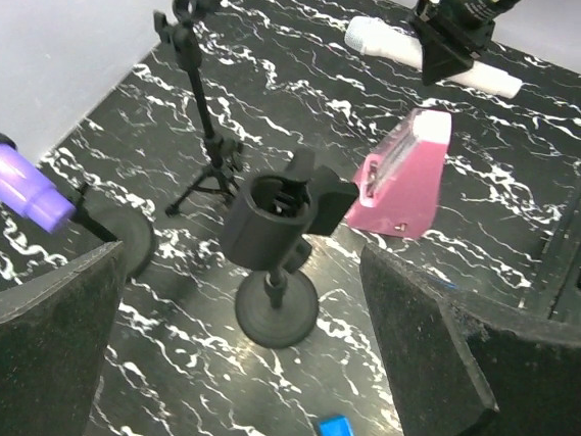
### For a robot that picked up the pink case seen at (396, 180), which way would it carry it to reach the stand seen at (222, 150), left or right in the frame?
[1] right [2] left
2

### Does a forward translation of 21 inches carry the gripper's fingertips past the point level with the pink case seen at (396, 180)?
[1] Yes [2] No
1

